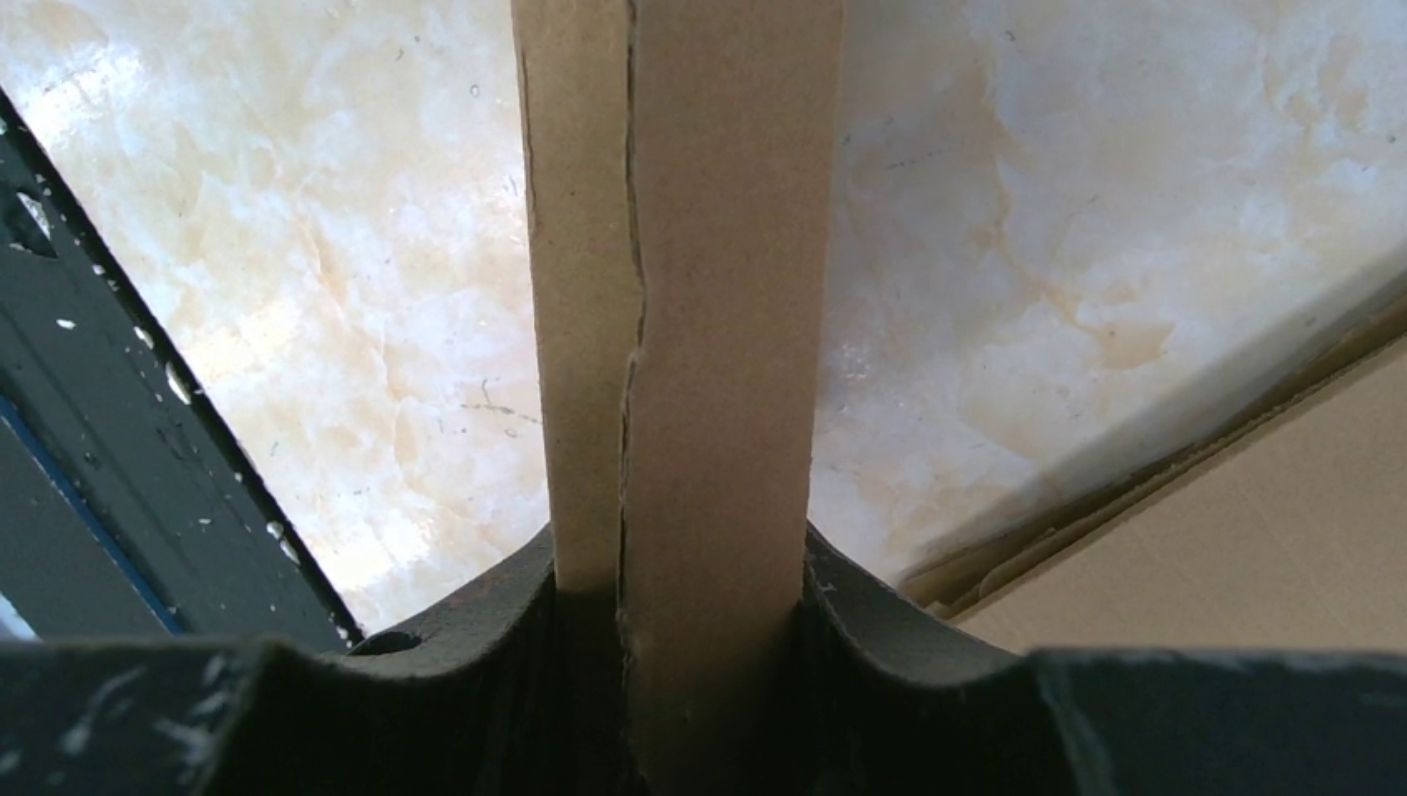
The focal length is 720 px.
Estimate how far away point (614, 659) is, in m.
0.089
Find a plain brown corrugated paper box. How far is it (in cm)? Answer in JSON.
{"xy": [676, 90], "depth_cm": 6.7}
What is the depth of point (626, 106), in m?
0.068
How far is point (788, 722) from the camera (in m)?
0.093
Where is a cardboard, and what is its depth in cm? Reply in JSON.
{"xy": [1253, 556], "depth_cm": 18.7}
